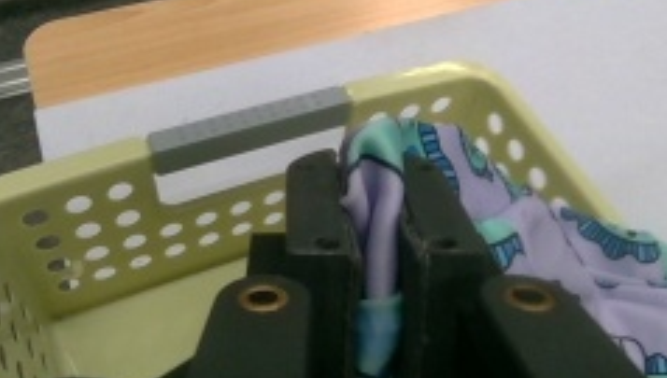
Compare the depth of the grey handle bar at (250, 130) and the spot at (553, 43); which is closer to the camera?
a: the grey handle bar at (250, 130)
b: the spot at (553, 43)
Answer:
a
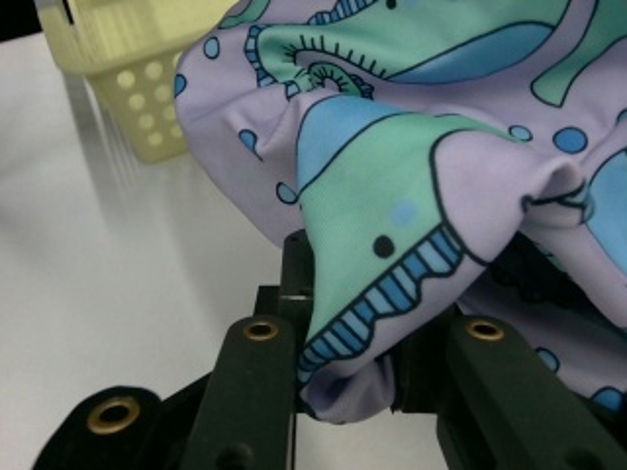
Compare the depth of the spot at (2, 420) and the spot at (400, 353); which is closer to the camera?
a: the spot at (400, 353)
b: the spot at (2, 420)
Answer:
a
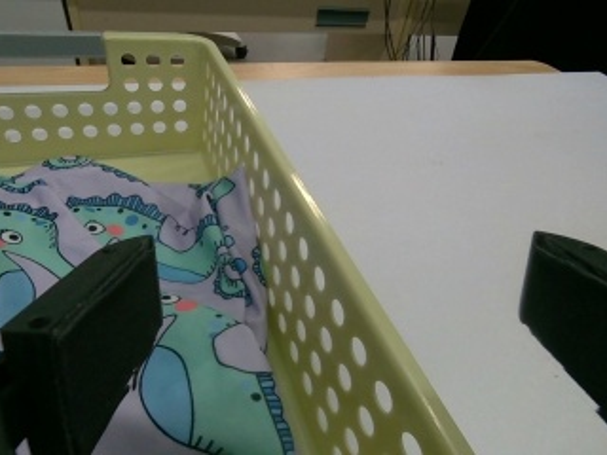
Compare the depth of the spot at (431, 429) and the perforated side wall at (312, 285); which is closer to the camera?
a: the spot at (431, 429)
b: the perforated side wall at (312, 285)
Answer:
a
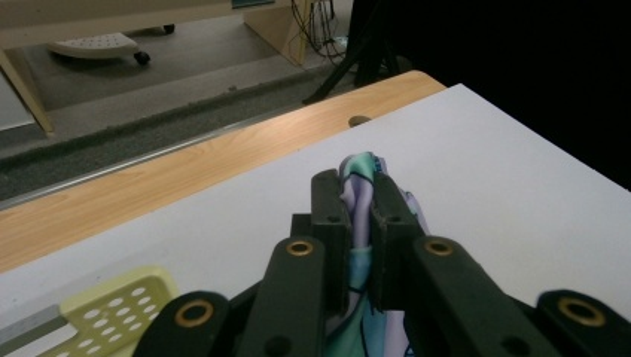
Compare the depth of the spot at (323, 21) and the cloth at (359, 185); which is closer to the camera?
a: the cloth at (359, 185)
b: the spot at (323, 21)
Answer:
a
